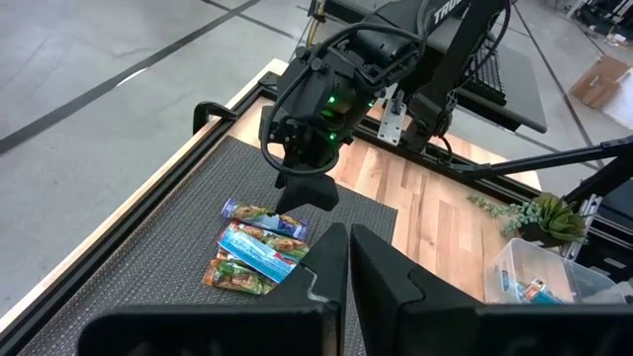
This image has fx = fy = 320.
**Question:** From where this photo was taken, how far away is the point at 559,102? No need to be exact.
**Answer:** 3.5 metres

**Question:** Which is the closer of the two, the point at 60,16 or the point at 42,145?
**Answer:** the point at 42,145

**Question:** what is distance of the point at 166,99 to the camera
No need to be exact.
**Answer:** 1.9 metres

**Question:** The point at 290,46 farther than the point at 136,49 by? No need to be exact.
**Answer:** 0.6 metres

